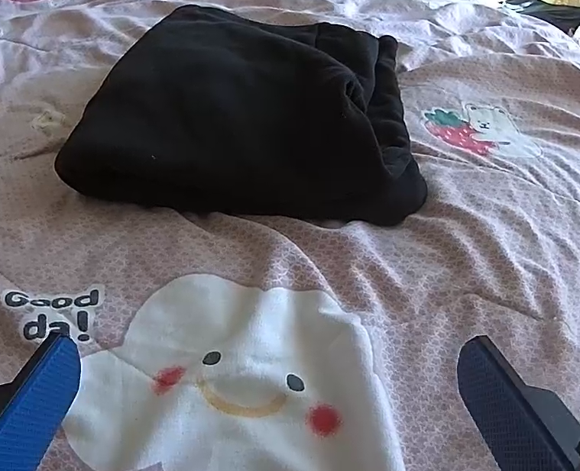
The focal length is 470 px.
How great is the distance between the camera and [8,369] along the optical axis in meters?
0.170

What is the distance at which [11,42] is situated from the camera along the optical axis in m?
0.462

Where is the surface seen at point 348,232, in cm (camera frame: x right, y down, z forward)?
(2.9, -0.1, 23.2)

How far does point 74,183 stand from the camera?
0.251 meters

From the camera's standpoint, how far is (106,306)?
0.198 metres

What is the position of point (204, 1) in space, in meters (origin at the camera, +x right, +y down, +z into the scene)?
(-0.118, -0.329, 0.593)

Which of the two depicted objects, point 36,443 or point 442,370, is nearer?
point 36,443

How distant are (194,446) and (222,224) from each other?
11.8 centimetres

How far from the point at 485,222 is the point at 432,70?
0.221 m

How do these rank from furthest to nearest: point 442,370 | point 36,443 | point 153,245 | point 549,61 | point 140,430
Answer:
point 549,61 > point 153,245 > point 442,370 > point 140,430 > point 36,443

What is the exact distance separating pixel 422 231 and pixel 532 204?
8.2cm

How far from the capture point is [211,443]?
158mm

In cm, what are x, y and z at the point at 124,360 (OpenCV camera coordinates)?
(-6.7, 5.2, 18.0)

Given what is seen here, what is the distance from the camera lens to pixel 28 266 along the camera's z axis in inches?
8.34

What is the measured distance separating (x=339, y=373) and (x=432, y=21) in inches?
20.84

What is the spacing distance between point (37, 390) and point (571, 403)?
193mm

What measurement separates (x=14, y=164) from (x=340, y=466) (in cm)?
28.2

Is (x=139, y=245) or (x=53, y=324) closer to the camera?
(x=53, y=324)

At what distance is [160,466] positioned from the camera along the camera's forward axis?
0.488ft

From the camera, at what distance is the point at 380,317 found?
198mm

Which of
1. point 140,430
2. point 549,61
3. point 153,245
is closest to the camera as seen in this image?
point 140,430

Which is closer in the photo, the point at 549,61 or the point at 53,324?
the point at 53,324

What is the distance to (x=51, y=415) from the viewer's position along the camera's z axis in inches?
3.53
